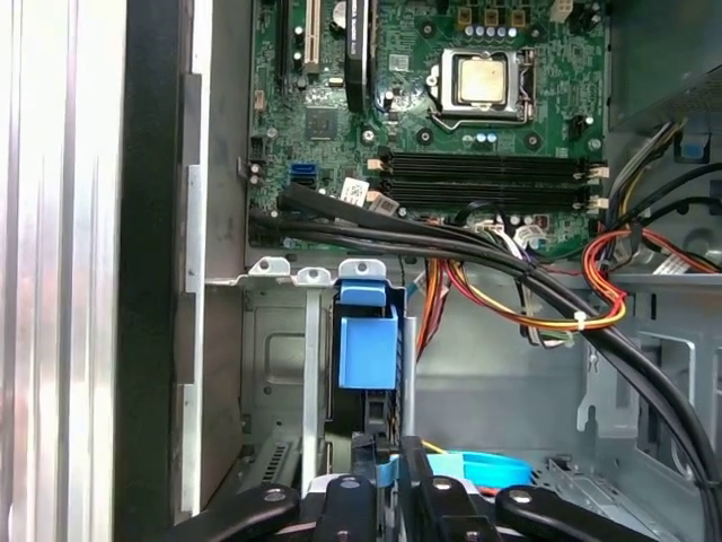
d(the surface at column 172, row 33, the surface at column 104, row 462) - 30.5 cm.
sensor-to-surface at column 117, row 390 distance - 14.7 cm.
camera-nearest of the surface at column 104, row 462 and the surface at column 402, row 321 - The surface at column 402, row 321.
